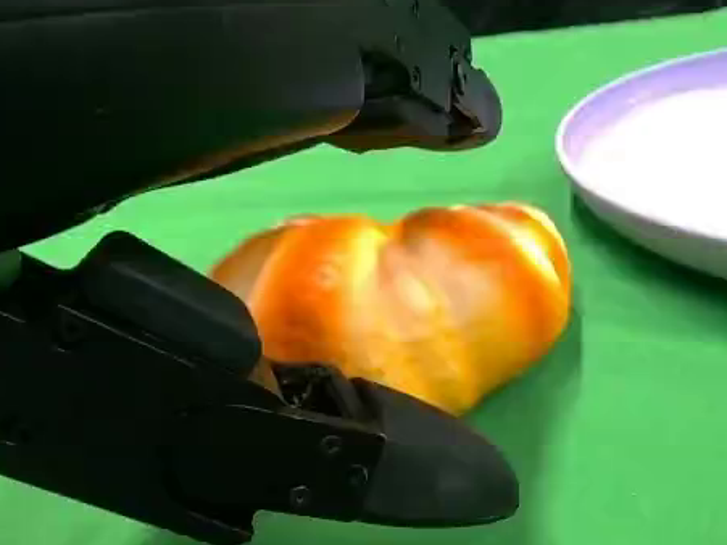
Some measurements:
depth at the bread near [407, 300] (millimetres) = 146
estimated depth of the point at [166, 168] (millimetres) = 70
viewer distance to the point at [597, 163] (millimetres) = 257
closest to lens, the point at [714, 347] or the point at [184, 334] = point at [184, 334]
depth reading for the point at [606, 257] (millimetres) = 213
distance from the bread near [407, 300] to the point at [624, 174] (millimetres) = 149
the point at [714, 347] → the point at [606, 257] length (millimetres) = 55
